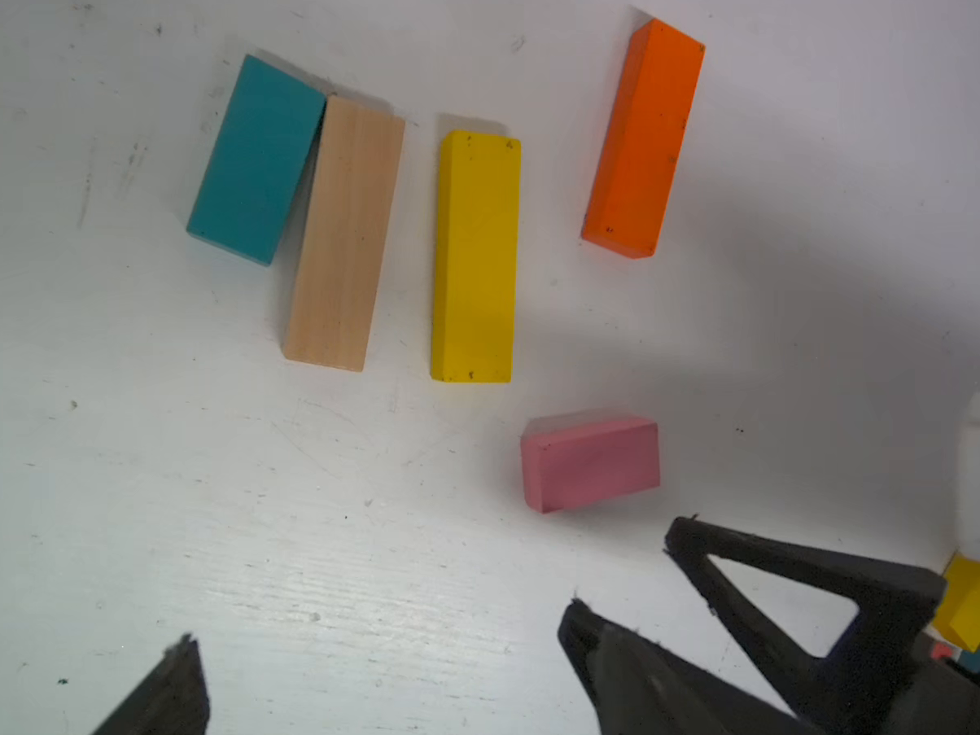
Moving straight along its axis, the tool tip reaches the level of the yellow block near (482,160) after 15.5 cm.
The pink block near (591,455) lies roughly 15.3 cm from the fingertips.
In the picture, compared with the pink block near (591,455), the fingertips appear lower.
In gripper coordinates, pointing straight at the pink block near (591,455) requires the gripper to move down.
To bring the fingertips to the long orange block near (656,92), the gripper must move 10.1 cm to the right, 7.7 cm up and 18.7 cm forward.
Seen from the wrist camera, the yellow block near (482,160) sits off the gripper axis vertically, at 5.6 cm up.
